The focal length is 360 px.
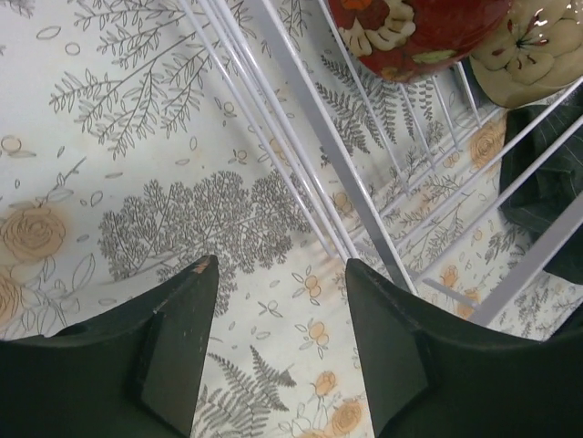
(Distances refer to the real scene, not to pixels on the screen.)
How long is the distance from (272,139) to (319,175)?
40 mm

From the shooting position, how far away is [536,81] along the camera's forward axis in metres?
0.241

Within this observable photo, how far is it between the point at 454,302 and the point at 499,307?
0.171m

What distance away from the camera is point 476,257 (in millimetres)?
318

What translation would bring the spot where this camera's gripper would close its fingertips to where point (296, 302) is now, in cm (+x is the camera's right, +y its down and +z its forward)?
(1.0, 3.7, 9.7)

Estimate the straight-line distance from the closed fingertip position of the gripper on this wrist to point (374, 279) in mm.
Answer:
47

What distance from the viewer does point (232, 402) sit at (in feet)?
0.772

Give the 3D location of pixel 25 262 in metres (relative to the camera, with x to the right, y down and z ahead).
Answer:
(-0.130, 0.020, 0.178)

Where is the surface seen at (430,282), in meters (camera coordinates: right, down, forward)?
(0.122, 0.050, 0.297)

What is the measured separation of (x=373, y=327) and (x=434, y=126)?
0.221 meters

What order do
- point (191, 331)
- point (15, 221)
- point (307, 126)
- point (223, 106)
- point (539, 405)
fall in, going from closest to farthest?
point (539, 405), point (191, 331), point (15, 221), point (223, 106), point (307, 126)

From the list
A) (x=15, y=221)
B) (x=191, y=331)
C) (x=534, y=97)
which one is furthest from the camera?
(x=534, y=97)

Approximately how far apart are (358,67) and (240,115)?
0.304 ft

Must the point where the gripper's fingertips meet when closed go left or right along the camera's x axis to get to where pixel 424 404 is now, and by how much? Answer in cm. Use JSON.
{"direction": "right", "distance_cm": 2.9}

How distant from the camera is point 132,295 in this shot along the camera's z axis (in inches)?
7.92

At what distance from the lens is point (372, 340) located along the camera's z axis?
10.9 centimetres

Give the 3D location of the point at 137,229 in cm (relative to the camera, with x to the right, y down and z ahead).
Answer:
(-8.2, 0.4, 19.8)

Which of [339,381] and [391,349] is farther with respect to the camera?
[339,381]

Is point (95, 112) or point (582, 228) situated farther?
point (582, 228)

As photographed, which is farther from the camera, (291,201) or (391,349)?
(291,201)

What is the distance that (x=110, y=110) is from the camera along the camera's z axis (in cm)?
18.5

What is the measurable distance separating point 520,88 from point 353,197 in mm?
209

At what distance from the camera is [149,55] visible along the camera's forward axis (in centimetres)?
19.0

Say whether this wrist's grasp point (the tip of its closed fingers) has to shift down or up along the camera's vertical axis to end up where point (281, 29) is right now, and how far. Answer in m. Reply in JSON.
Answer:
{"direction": "up", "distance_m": 0.073}

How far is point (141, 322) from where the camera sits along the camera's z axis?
7.9 centimetres

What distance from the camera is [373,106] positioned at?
0.253 meters

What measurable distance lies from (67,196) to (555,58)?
304 millimetres
